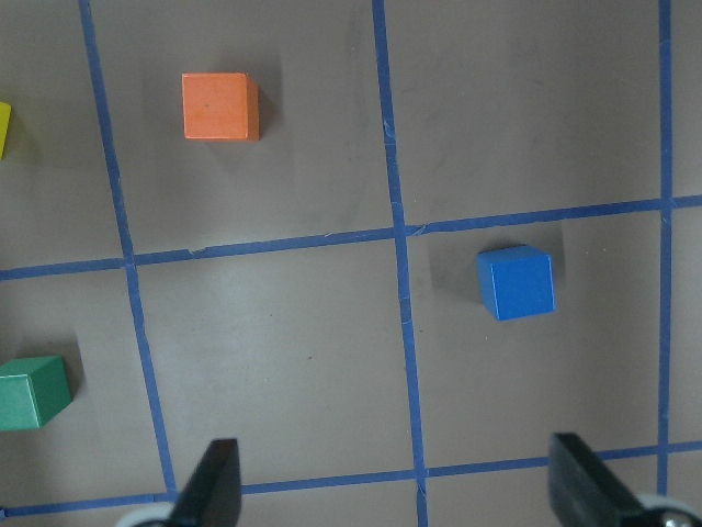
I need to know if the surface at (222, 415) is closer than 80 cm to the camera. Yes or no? Yes
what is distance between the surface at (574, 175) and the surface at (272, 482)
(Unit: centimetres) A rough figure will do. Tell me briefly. About 40 cm, straight-line.
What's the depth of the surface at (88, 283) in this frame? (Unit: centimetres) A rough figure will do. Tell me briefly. Somewhere near 47 cm.
